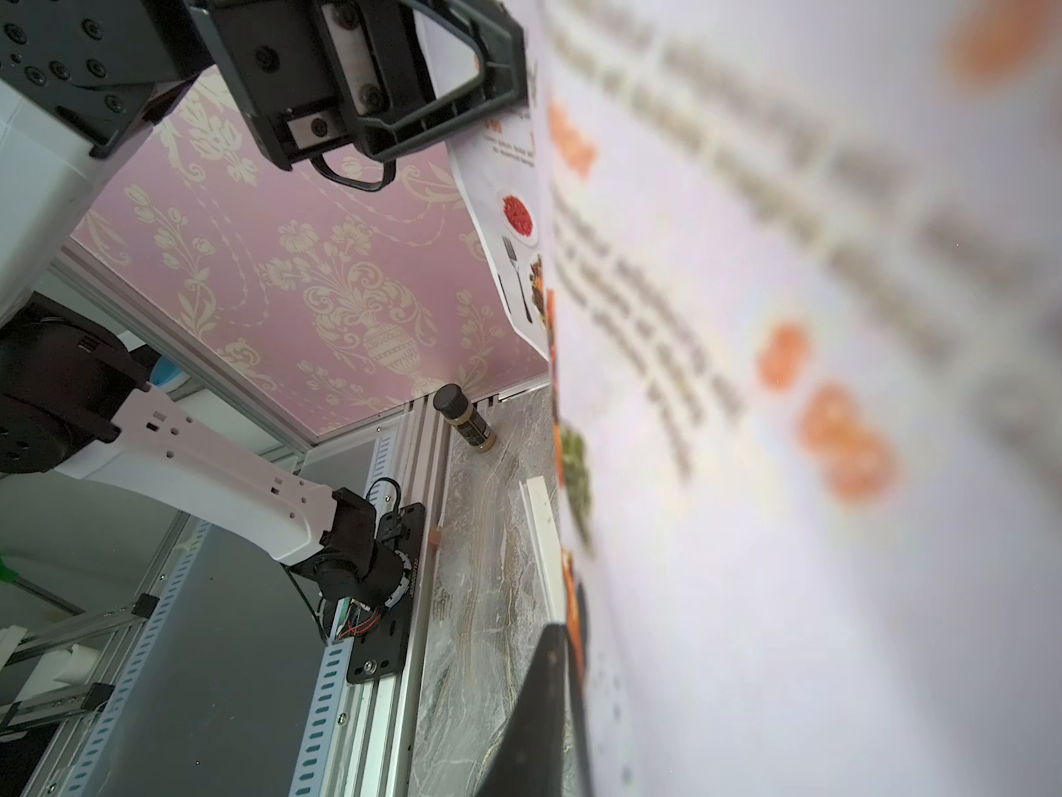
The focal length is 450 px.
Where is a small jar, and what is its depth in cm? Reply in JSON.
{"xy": [453, 405], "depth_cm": 59.7}
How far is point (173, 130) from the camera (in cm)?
49.7
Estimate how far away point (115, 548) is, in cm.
109.4
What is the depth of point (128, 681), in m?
0.641
